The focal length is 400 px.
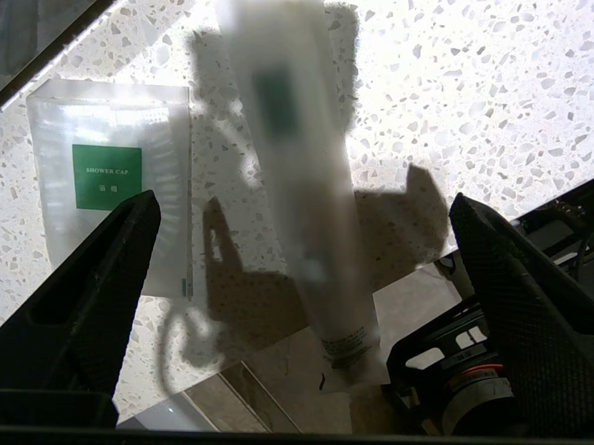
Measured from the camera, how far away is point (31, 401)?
6.3 centimetres

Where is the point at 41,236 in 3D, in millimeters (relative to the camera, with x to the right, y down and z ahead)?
(-125, 7, 191)

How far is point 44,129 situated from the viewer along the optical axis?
16.4 centimetres

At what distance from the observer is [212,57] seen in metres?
0.160

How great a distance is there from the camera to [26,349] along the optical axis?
73 millimetres

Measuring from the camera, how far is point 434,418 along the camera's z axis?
1.222 ft

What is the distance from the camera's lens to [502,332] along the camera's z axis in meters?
0.107

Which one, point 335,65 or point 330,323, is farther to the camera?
point 330,323

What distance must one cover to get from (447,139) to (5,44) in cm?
16.8

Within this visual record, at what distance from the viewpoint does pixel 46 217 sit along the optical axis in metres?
0.175

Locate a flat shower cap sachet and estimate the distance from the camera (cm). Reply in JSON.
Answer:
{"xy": [109, 178], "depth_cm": 16.9}

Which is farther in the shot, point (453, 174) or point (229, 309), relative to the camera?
point (229, 309)

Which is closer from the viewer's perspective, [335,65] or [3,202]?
[335,65]

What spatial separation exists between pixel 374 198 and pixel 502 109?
6.1cm

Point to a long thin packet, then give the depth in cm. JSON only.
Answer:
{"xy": [303, 203], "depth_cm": 17.3}

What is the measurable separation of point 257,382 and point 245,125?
0.544 m

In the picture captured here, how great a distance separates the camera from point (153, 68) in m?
0.161

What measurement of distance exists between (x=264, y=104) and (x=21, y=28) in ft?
0.296

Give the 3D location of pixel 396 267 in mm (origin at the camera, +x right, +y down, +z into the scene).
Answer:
(46, 21, 193)
